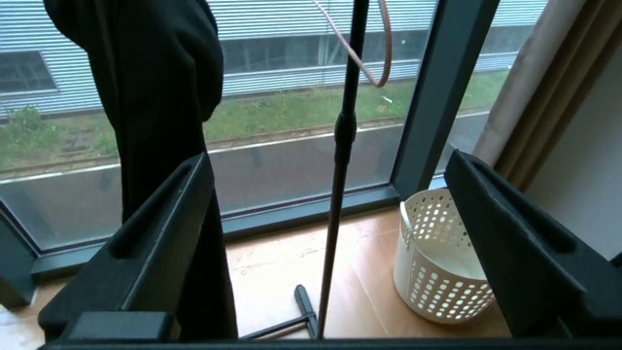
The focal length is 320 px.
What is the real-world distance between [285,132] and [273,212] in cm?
37.6

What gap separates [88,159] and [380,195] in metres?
1.15

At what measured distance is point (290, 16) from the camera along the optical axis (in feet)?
2.93

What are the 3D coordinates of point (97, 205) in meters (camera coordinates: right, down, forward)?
(-0.763, 0.107, 1.136)

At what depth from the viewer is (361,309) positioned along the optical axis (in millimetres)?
1123

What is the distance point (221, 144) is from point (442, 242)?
0.90 metres

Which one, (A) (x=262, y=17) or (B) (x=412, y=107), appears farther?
(B) (x=412, y=107)

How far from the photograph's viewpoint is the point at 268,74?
98.9 centimetres

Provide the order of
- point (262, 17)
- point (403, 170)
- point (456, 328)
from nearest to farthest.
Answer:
point (262, 17), point (456, 328), point (403, 170)

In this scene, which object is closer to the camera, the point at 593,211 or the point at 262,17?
the point at 262,17

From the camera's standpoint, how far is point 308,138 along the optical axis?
120.9 cm

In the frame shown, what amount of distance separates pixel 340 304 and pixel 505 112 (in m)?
0.87

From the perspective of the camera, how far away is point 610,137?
102.0cm

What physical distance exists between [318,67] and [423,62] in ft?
1.34

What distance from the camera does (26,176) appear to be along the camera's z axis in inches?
38.72

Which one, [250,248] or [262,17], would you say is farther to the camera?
[250,248]

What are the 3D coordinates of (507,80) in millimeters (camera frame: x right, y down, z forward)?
(659, -317, 1039)

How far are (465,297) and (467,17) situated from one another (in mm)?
837

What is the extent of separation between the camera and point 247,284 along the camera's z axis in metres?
1.16

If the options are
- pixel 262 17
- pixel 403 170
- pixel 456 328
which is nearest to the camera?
pixel 262 17

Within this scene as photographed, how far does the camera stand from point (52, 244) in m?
1.18

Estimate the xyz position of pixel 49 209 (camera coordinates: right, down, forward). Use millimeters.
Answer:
(-898, 116, 1085)

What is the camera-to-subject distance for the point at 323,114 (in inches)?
45.68
